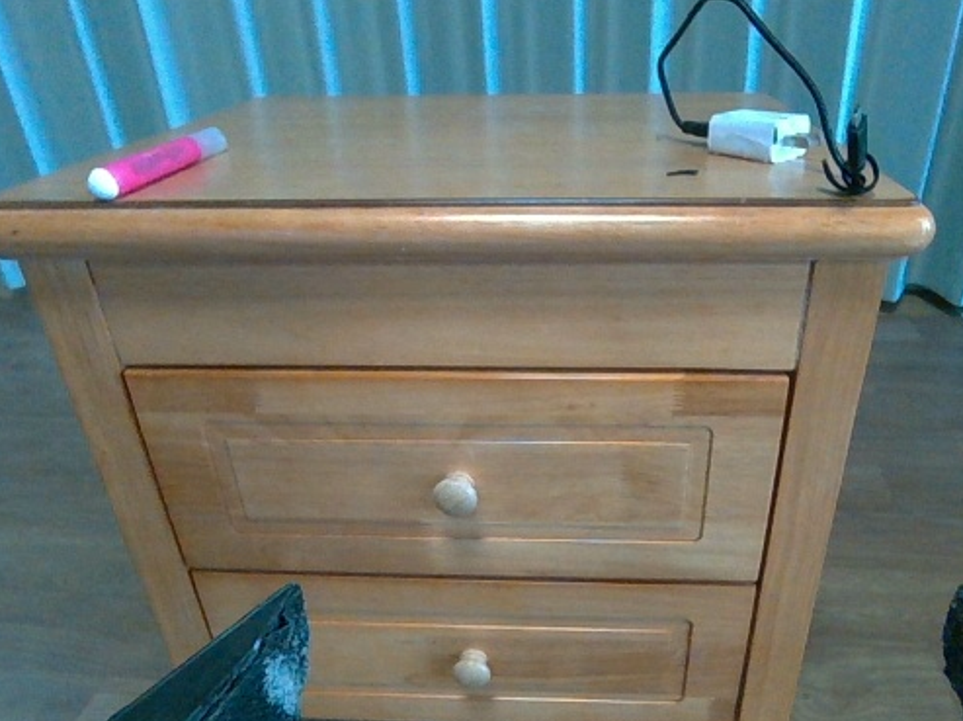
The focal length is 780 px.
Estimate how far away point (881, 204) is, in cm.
36.3
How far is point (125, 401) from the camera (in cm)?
44.7
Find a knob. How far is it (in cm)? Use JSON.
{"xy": [456, 497], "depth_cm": 44.9}
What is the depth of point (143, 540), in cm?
50.1
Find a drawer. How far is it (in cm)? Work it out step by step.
Pixel: (620, 477)
Edge pixels: (156, 471), (773, 479)
Size in pixels = sqrt((773 - 156)^2 + (479 - 471)^2) = 617 px
Physical size ≈ 37.0 cm
Distance = focal length * physical size / size in pixels = 780 * 37.0 / 617 = 46.8 cm
